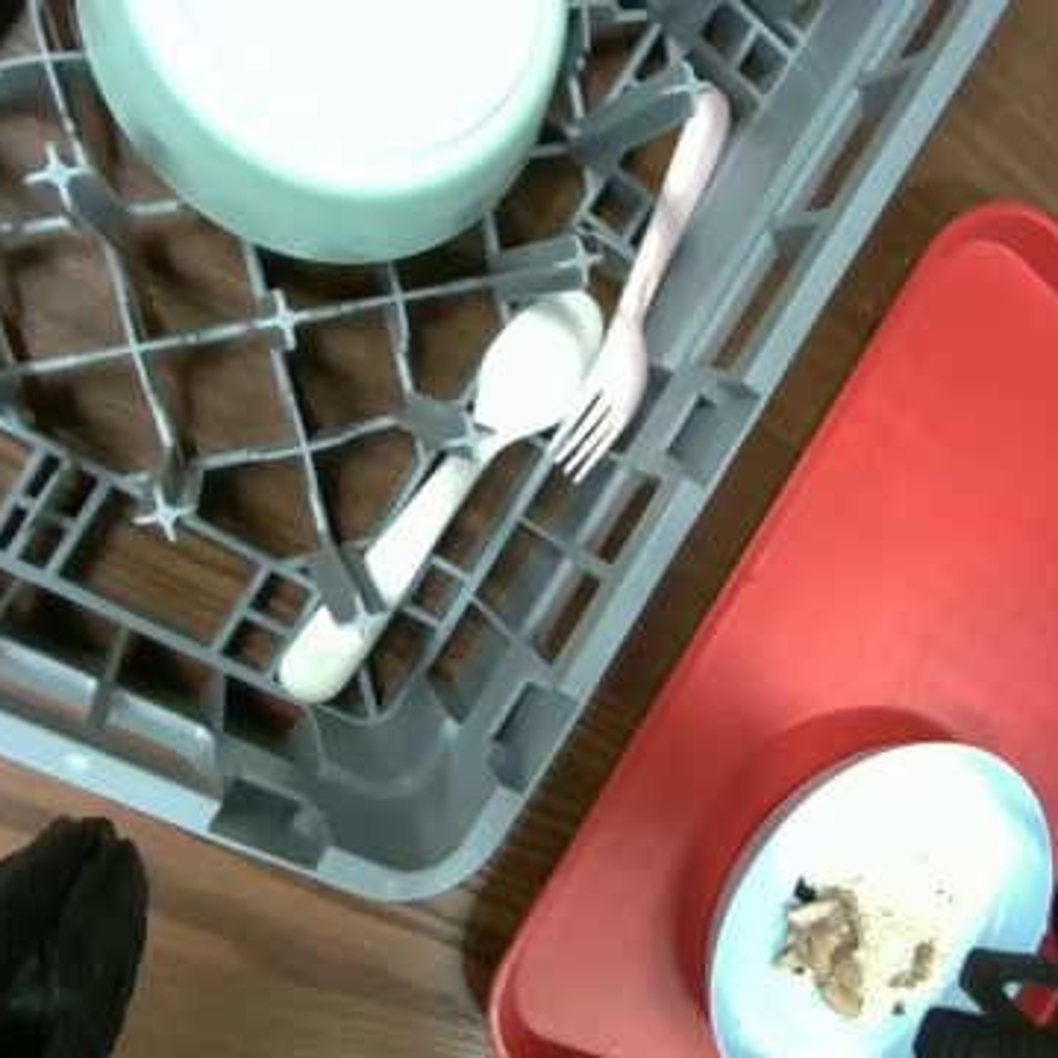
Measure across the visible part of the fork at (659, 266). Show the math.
True size ≈ 13.7 cm
Endpoints: (574, 480), (726, 101)
Apparent size = sqrt((726 - 574)^2 + (480 - 101)^2) = 408 px
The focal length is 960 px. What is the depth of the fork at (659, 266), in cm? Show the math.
Distance from the camera = focal length * true size / apparent size = 960 * 13.7 / 408 = 32.2 cm
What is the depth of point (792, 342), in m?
0.261
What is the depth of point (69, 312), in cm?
28.2
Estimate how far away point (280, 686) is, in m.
0.312
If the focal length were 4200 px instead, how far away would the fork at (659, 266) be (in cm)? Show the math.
Distance from the camera = focal length * true size / apparent size = 4200 * 13.7 / 408 = 141.0 cm
